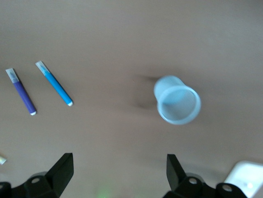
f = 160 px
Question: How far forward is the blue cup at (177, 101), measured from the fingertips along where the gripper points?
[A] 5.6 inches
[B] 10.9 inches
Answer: B

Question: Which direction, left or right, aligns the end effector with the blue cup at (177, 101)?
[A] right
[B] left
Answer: A

